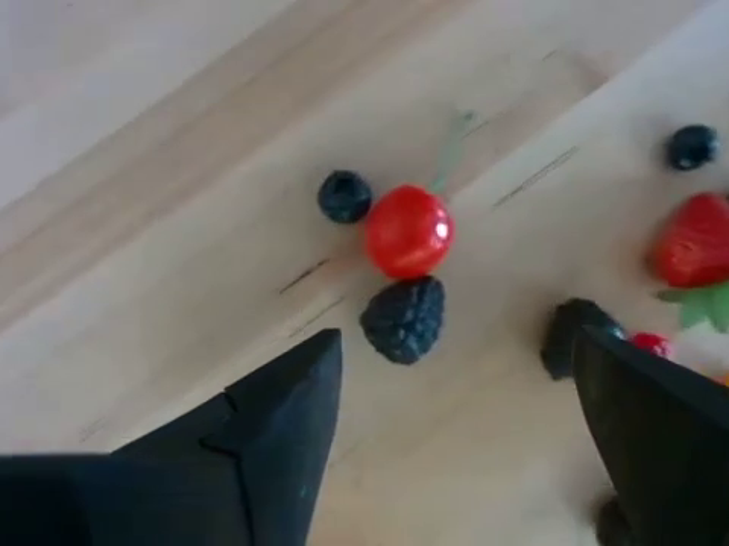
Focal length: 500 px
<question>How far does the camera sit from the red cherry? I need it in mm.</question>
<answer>136 millimeters</answer>
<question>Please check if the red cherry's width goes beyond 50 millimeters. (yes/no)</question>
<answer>no</answer>
